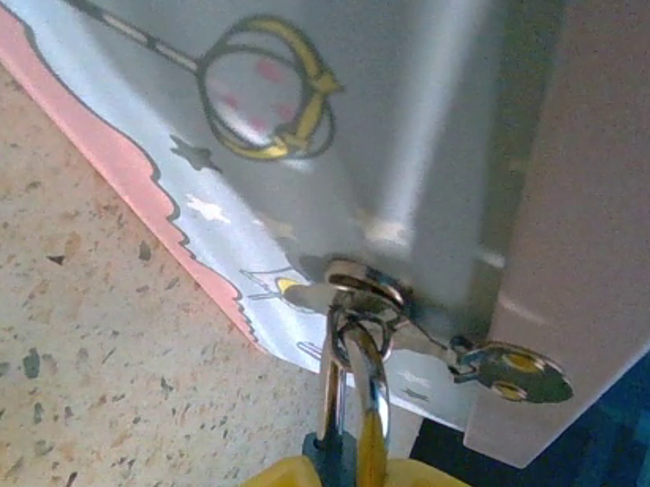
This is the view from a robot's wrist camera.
As for point (275, 176) and point (222, 244), the farther away is point (222, 244).
The distance from the camera to point (57, 438) is 0.101 m.
The estimated depth of point (46, 272) from the camera is 0.088 m.
The z-distance from the camera to point (372, 318) is 0.084 m.
The z-distance from the camera to point (60, 285) is 0.091 m.
In camera coordinates, point (241, 215) has a depth of 0.080 m.
The straight-line distance between point (57, 438) and point (60, 285) is 0.028 m.
